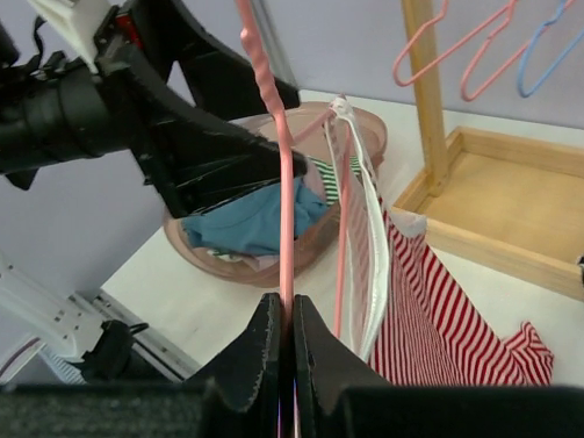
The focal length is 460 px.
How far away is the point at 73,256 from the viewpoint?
0.925 meters

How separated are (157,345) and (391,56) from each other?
2.405ft

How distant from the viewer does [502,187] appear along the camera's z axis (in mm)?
767

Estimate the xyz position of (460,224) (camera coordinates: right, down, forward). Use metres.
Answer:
(0.276, 0.010, 0.744)

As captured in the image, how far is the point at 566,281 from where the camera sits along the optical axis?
59.1 cm

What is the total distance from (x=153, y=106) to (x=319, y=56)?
3.061 ft

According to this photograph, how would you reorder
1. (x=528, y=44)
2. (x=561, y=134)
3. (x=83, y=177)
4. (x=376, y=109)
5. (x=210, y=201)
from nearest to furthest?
(x=210, y=201), (x=528, y=44), (x=561, y=134), (x=83, y=177), (x=376, y=109)

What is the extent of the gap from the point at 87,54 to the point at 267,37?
95.4cm

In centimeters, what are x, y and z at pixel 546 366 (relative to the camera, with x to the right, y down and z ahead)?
(31.0, 18.0, 54.0)

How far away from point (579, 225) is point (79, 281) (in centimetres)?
92.8

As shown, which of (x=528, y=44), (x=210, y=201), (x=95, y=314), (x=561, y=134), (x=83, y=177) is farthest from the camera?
(x=83, y=177)

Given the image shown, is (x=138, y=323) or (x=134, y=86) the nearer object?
(x=134, y=86)

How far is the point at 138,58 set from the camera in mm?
227

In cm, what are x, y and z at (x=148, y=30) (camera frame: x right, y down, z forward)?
(-8.7, -11.4, 28.0)

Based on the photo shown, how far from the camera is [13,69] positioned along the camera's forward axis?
0.872ft

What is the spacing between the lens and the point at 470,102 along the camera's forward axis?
0.918 metres

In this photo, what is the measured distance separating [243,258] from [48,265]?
0.401m

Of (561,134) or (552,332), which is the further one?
(561,134)

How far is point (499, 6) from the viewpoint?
74.8 centimetres

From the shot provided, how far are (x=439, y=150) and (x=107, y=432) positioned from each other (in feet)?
2.548

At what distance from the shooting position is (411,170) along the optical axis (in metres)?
0.875

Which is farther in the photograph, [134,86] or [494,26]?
[494,26]

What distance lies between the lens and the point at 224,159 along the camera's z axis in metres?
0.257
